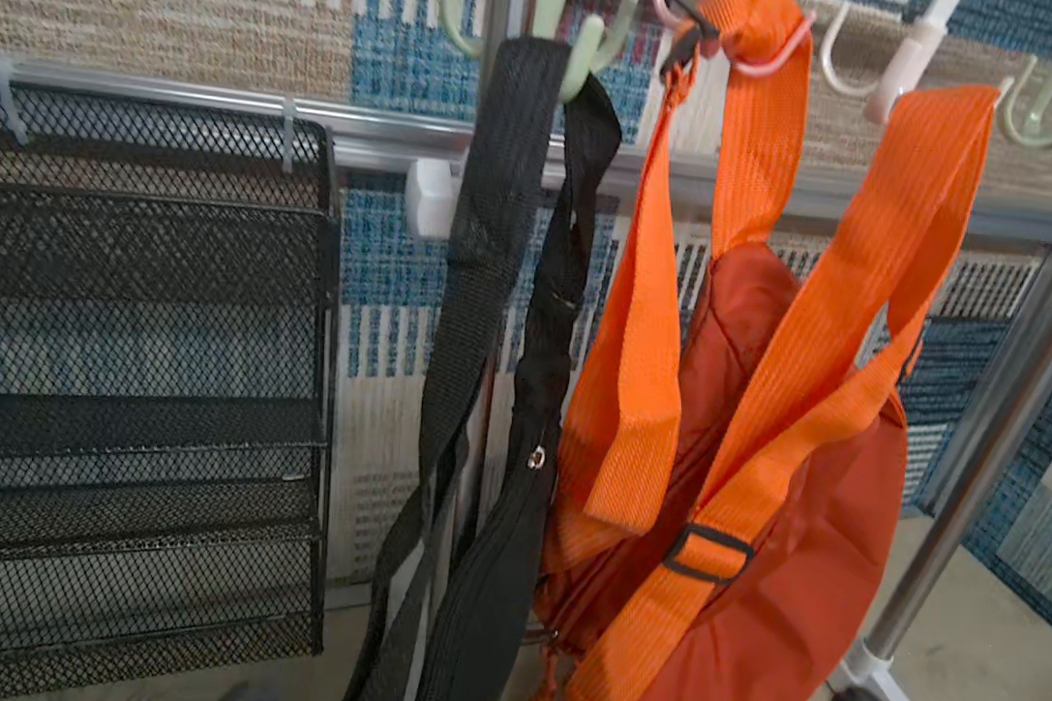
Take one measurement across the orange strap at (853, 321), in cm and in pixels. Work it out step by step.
Actual size: about 33.5 cm
Opposite edges: (644, 692), (985, 88)
Apparent size = sqrt((985 - 644)^2 + (692 - 88)^2) = 694 px
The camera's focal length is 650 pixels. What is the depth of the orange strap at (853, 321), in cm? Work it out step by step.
Distance from the camera = focal length * actual size / apparent size = 650 * 33.5 / 694 = 31.4 cm
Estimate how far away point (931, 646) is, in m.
0.66
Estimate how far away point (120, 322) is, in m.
0.42
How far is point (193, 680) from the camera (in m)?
0.49
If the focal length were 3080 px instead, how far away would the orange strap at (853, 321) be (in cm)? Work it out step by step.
Distance from the camera = focal length * actual size / apparent size = 3080 * 33.5 / 694 = 148.7 cm
